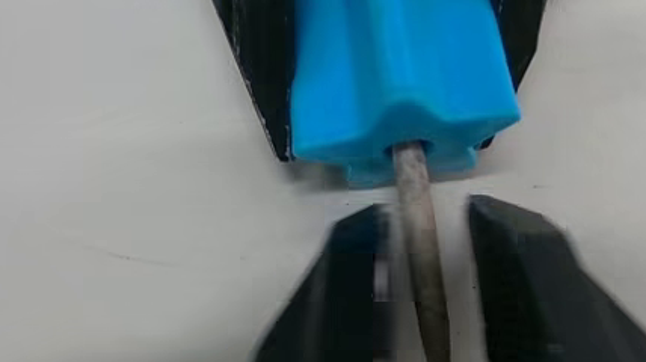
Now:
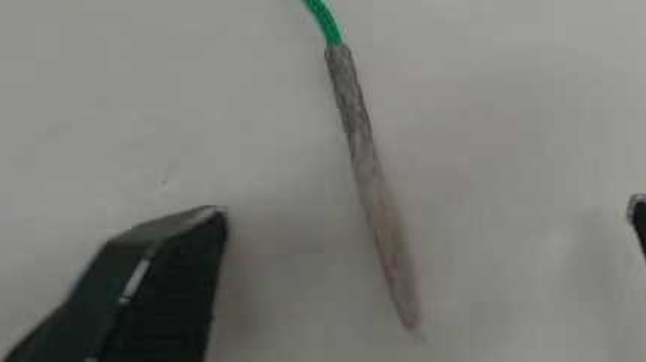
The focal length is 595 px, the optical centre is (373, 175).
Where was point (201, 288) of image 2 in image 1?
on the gripper
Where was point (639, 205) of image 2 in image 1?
on the gripper
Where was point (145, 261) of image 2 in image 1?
on the gripper
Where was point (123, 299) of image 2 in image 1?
on the gripper
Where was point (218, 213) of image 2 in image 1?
on the gripper
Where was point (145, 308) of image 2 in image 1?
on the gripper
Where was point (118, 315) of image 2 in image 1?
on the gripper
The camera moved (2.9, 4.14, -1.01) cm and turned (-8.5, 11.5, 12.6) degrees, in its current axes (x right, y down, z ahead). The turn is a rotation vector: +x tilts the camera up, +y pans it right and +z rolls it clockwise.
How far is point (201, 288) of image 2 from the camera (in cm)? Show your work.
Match in image 1: it moves with the camera, so can't triangulate
Estimated depth: about 8.7 cm
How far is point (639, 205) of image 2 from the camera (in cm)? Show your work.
Match in image 1: it moves with the camera, so can't triangulate
Estimated depth: about 10.1 cm
